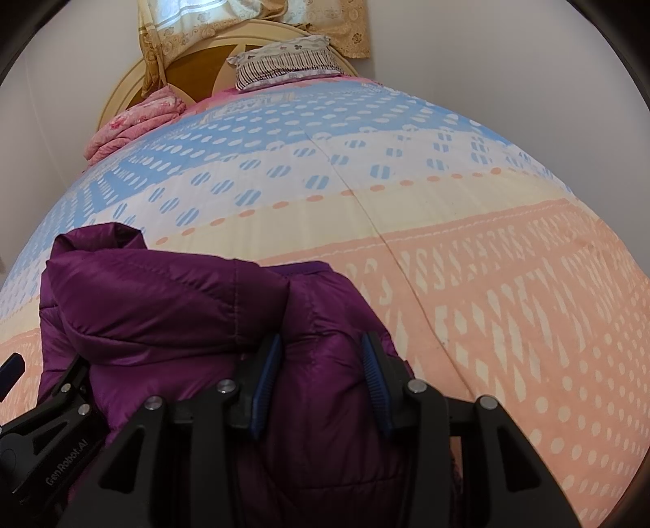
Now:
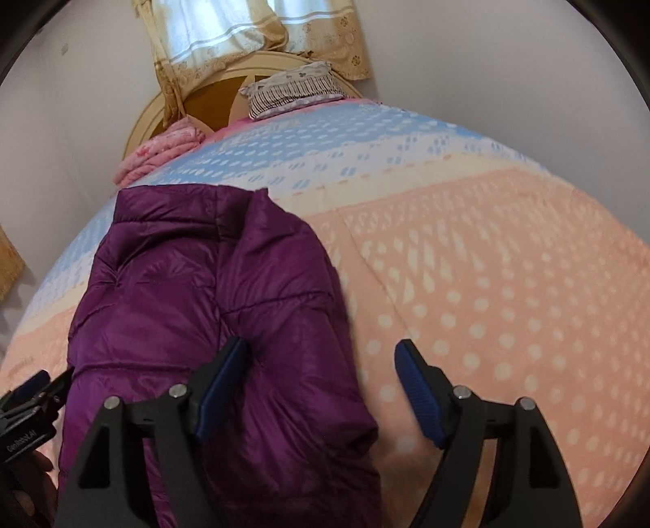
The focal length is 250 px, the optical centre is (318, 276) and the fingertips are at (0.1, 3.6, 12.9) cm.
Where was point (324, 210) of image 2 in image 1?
[363, 235]
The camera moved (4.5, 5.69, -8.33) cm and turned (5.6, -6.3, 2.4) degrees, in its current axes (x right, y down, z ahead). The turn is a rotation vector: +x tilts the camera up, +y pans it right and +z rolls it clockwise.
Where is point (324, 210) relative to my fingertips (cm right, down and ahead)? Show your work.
Same point in image 1: (363, 235)
Lens distortion: small
Corrected for the turn = (363, 235) rotated by (-5.6, 6.3, -2.4) degrees = (390, 257)
Parallax in x = 390 - 324 = 66 px
Pixels from centre = 390 - 318 = 72 px
Depth = (focal length * move right - pixels from centre * move ahead) / parallax = (250 * 4.5 - 72 * (-8.33)) / 66 = (1125 - (-599.76)) / 66 = 1724.76 / 66 = 26.1 cm
Right of the camera ~ 0.7 cm
Down from the camera ~ -7.1 cm
From the fingertips = (right, down, depth) - fingertips = (0.7, -7.1, 26.1) - (0.1, 3.6, 12.9) = (0.6, -10.7, 13.2) cm
If I closed now, would that point be between the fingertips? no
